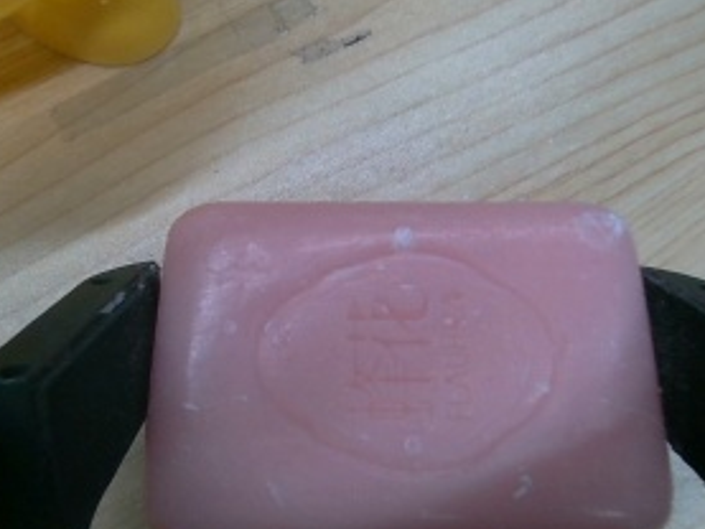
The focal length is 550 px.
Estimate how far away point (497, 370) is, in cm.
7.5
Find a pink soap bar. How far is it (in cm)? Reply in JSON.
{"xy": [403, 377], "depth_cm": 7.4}
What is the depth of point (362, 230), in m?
0.08
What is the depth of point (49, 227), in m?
0.12
